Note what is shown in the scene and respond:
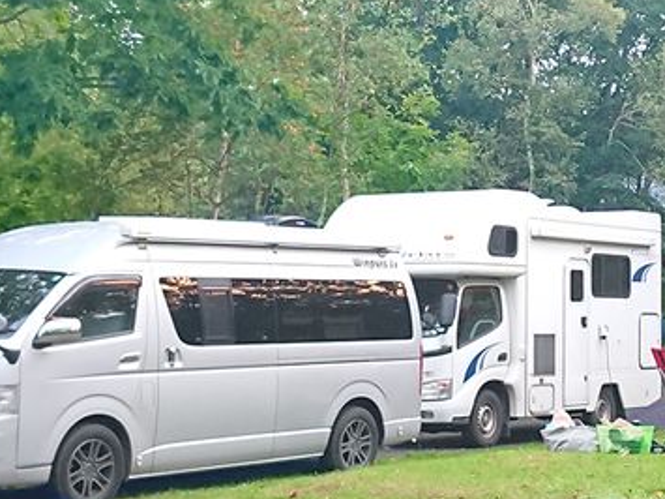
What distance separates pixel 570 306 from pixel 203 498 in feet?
24.4

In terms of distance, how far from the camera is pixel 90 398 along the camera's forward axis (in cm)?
1197

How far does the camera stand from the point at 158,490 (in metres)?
13.1

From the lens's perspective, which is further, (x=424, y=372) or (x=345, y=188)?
(x=345, y=188)

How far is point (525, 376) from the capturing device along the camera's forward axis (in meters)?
17.6

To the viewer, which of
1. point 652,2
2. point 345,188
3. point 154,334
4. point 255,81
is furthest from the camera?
point 652,2

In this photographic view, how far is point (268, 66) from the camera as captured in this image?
24252 millimetres

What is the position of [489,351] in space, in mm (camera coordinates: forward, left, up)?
(17288, -1835, -1190)

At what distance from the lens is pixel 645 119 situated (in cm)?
4153

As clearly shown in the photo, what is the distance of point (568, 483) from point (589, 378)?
6.55m

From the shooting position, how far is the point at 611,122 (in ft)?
145

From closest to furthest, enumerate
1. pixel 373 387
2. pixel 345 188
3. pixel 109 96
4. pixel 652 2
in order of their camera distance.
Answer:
pixel 373 387 → pixel 109 96 → pixel 345 188 → pixel 652 2

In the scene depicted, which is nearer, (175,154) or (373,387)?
(373,387)

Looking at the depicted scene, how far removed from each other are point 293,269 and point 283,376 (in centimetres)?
108

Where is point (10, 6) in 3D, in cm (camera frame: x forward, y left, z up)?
(1649, 357, 269)

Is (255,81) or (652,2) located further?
(652,2)

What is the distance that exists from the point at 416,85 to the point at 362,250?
17549 mm

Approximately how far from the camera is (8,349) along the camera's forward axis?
37.3 feet

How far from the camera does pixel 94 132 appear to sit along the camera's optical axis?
677 inches

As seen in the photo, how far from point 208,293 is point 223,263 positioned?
1.23 ft

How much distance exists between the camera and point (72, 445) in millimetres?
11852

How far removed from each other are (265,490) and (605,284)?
25.6ft

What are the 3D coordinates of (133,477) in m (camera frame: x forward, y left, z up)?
(12.44, 1.66, -1.90)
